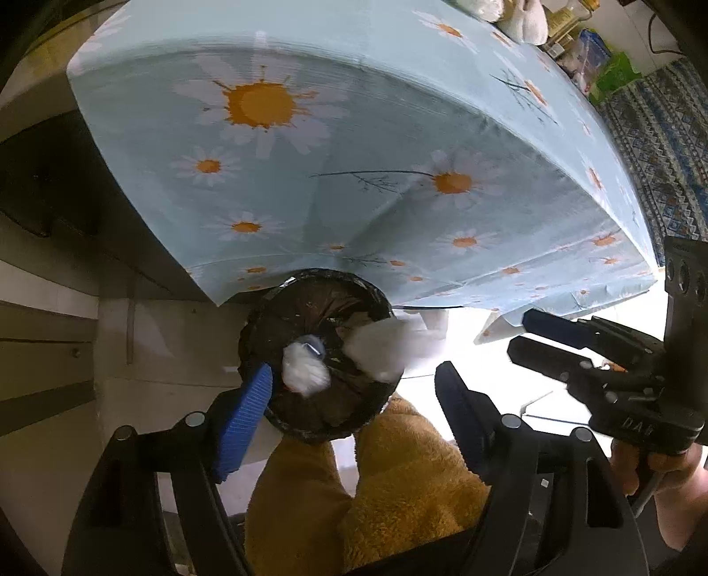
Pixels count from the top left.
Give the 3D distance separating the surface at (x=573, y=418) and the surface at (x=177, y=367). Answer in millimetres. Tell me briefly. The real-world distance between the surface at (x=573, y=418) and the surface at (x=177, y=367) is approximately 1748 mm.
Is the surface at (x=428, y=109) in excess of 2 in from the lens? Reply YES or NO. YES
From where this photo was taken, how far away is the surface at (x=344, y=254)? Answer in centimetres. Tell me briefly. The depth of the surface at (x=344, y=254) is 29.5 cm.
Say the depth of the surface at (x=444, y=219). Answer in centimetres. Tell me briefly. The distance between the lens and the surface at (x=444, y=219) is 18.2 cm.
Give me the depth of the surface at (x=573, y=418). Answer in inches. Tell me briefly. The depth of the surface at (x=573, y=418) is 37.8 in.
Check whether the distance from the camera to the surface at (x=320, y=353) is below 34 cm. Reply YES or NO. NO
